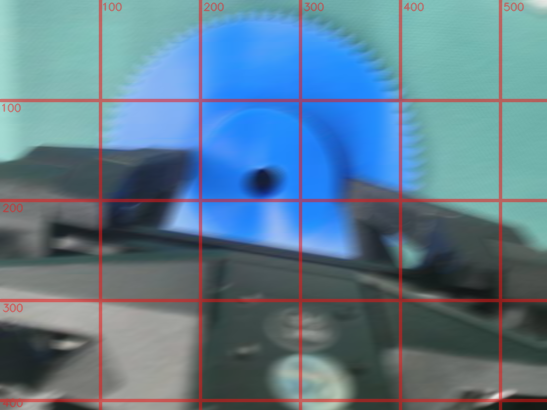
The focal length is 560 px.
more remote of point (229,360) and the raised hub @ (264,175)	the raised hub @ (264,175)
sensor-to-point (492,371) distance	9.2 centimetres
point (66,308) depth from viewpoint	9.0 centimetres
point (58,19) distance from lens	21.1 centimetres
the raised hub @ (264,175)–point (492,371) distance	13.1 centimetres
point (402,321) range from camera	9.8 centimetres
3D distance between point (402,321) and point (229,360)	3.4 centimetres
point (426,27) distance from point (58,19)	14.1 centimetres
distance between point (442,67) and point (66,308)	18.0 centimetres
